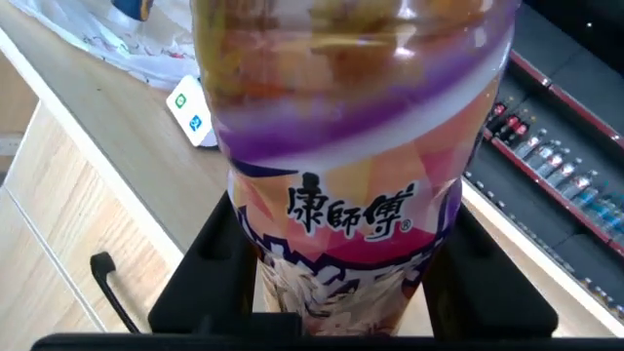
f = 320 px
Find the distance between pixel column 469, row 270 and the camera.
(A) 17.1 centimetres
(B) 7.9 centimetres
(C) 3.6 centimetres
B
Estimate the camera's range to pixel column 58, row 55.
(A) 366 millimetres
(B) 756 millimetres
A
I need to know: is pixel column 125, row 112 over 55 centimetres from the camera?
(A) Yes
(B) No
B
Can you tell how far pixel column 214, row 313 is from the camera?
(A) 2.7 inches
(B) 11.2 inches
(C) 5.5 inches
A
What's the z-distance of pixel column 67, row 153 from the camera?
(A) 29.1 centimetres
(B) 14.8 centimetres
A
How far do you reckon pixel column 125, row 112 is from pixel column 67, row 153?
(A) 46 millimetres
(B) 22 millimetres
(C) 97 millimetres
C
